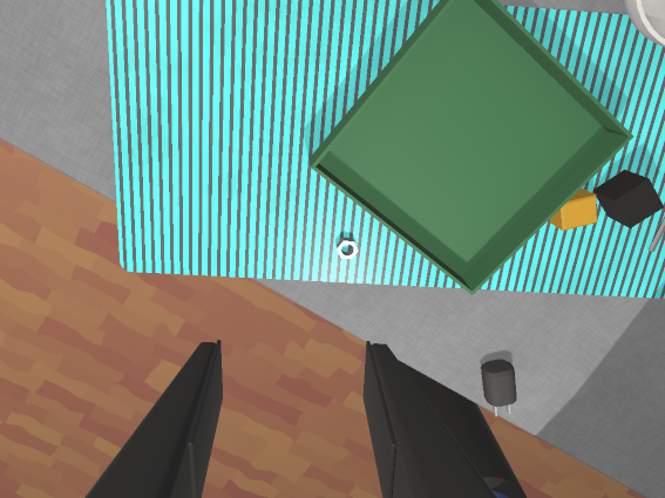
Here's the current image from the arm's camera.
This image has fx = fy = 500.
[request] how far from the tray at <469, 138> are the gripper tips right now
Measure in cm.
[reply] 34.5
[request] left/right distance from the fingertips to the block at <577, 211>
Measure in cm.
[reply] 22.6 right
[request] The plug is the target. How far do I shift sideways and vertically to align (cm)?
[reply] 18.4 right, then 22.3 down
[request] Check: the block at <629, 198> lies to the left of the end effector? True or false?
[reply] false
[request] The nut: still ahead of the fingertips after they advance 20 cm in the direction they face? True or false?
[reply] true
[request] Sideways move to line up with the nut, please. Measure in cm.
[reply] 4.6 right
[request] What would it take, sideways and vertically, for the arm to point at point <236, 52> (cm)?
[reply] 4.5 left, then 6.2 up
